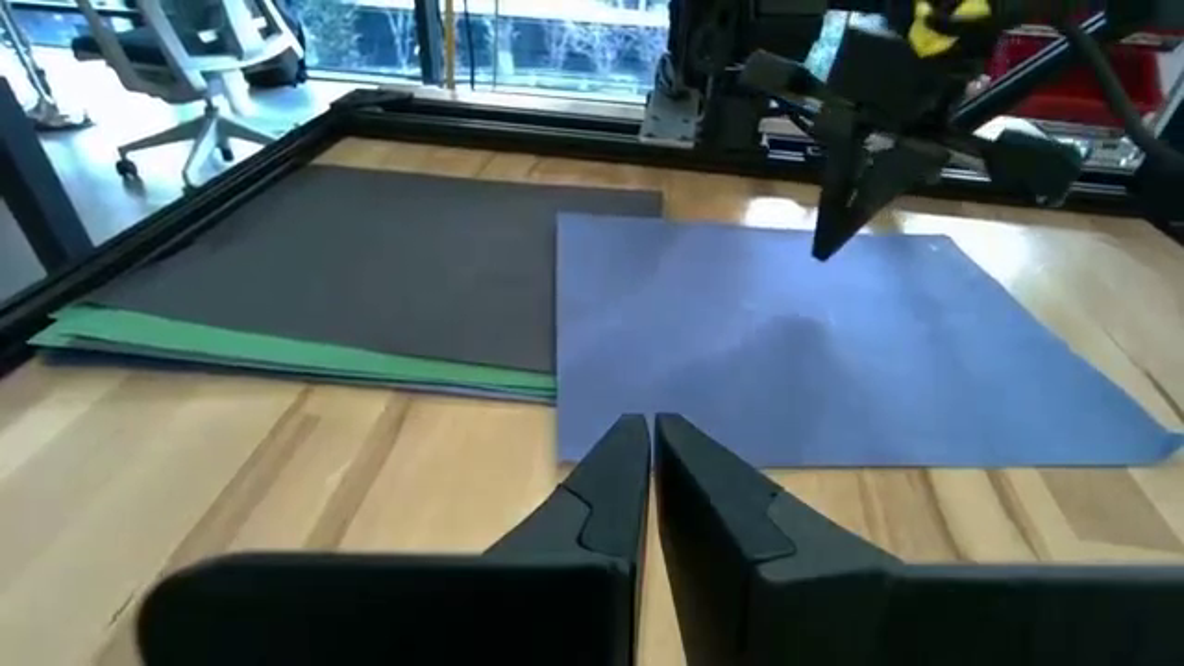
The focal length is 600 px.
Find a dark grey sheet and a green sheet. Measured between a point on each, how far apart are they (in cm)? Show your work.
Dark grey sheet: at (383, 261), depth ~ 38.9 cm
Green sheet: at (84, 322), depth ~ 30.7 cm
Difference across the image ~ 13.4 cm
Depth difference = 38.9 - 30.7 = 8.2 cm
Straight-line distance = sqrt(difference across the image**2 + depth difference**2) = sqrt(13.4**2 + 8.2**2) = 15.7 cm
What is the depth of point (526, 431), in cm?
28.1
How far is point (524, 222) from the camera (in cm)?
44.5
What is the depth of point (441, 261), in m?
0.394
